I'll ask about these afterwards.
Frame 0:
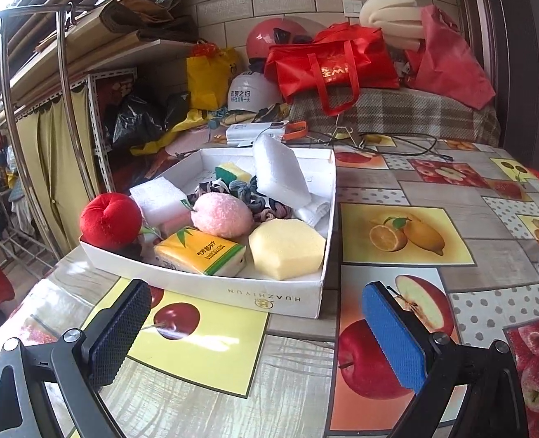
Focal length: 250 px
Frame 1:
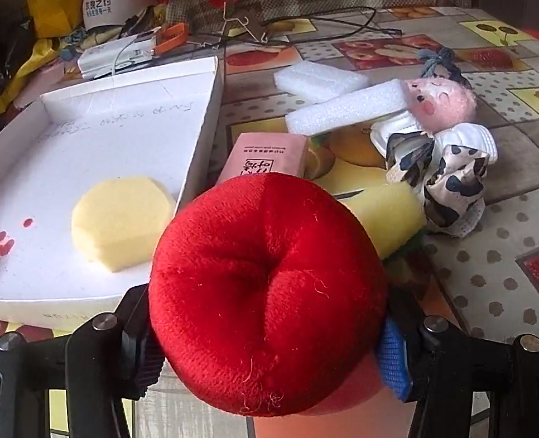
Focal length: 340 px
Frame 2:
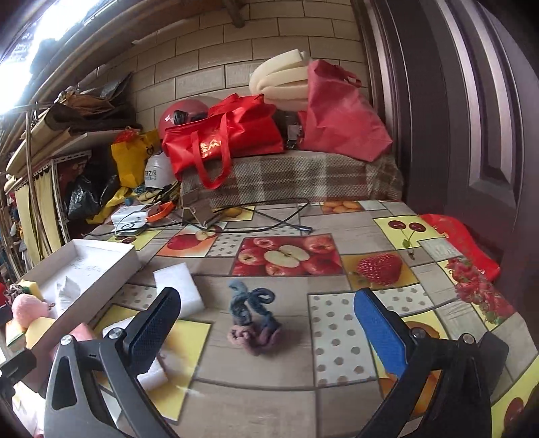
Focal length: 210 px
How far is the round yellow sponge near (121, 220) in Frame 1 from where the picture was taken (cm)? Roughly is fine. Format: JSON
{"answer_cm": 18}
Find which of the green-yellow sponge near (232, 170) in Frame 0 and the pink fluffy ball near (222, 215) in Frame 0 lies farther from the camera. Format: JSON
{"answer": "green-yellow sponge"}
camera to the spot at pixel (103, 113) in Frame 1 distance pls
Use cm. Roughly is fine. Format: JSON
{"answer_cm": 36}
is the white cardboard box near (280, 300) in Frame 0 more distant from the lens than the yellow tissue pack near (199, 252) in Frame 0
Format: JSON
{"answer": false}
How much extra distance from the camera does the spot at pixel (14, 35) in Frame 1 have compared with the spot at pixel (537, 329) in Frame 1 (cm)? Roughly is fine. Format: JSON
{"answer_cm": 50}
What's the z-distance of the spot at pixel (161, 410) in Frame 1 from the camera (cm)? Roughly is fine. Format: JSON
{"answer_cm": 13}
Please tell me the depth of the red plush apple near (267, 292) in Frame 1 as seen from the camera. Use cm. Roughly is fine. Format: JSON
{"answer_cm": 8}
